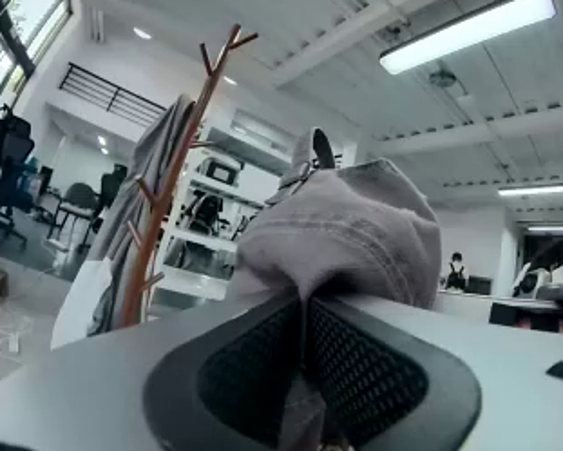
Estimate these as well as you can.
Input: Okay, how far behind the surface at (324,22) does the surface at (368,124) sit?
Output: around 1.56 metres
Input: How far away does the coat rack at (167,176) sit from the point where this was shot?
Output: around 0.65 metres
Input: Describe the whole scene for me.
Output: The camera looks across a pale surface in a bright, high-ceilinged indoor space that looks like an office or workshop, with the dark gripper fingers at the bottom. A greyish fabric item with a strap is right in front of the gripper, and a stand with cloth hanging on it is to the left. Shelves, chairs and a railing are visible in the background.
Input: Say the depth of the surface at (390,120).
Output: around 3.11 metres
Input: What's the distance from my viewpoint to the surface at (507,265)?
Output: around 4.88 metres
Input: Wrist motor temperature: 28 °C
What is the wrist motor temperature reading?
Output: The wrist motor temperature is 28 °C.
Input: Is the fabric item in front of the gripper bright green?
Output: No, the fabric item is a greyish colour, not bright green.
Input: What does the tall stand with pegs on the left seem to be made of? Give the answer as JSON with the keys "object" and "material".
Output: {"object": "tall stand with pegs", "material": "wood"}
